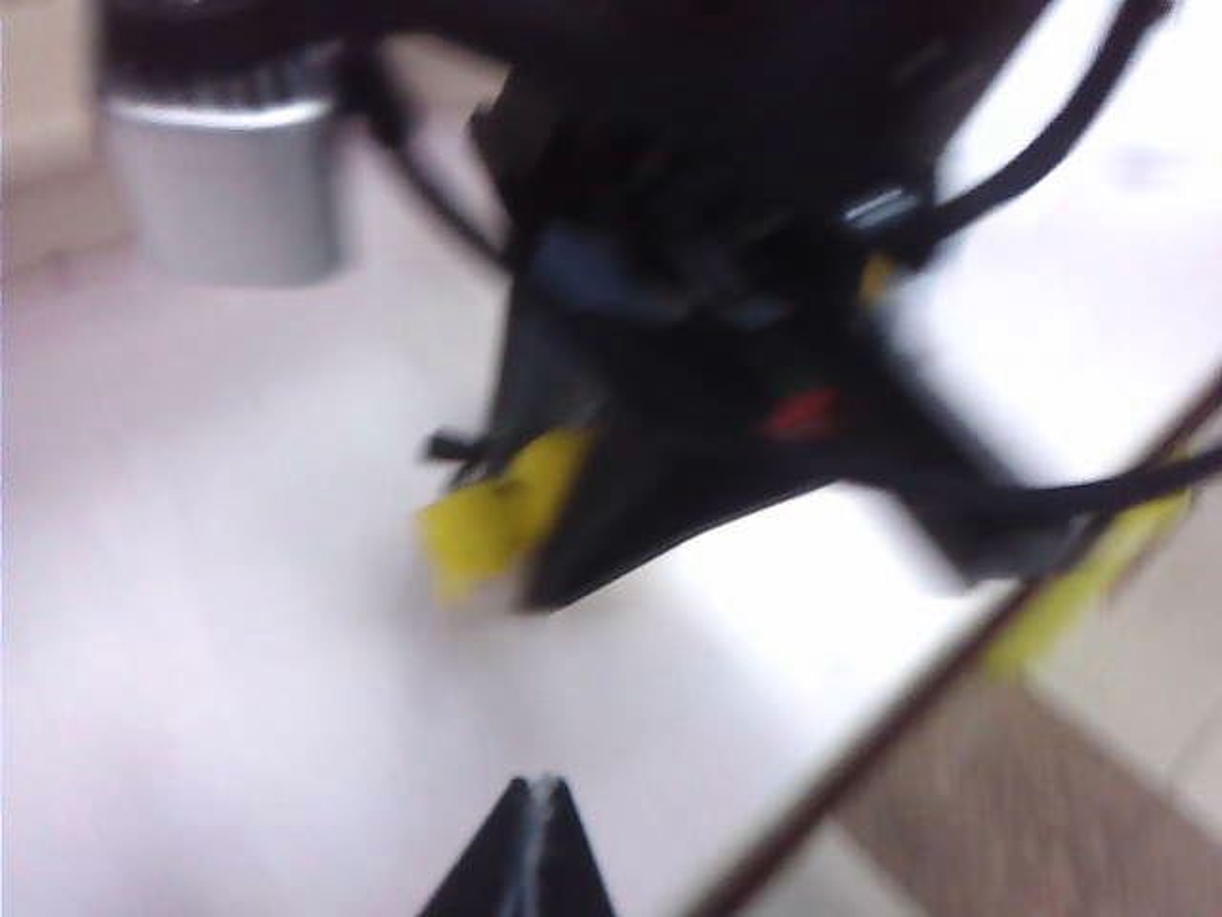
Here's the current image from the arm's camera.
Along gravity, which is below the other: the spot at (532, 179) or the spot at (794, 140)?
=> the spot at (532, 179)
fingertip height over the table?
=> roughly 8.2 centimeters
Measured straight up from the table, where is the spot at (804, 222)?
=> roughly 10.5 centimeters
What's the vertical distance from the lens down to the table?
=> roughly 17.9 centimeters
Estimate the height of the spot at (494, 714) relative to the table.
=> roughly 0.0 centimeters
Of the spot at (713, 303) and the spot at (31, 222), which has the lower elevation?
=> the spot at (31, 222)
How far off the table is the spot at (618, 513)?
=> roughly 4.7 centimeters
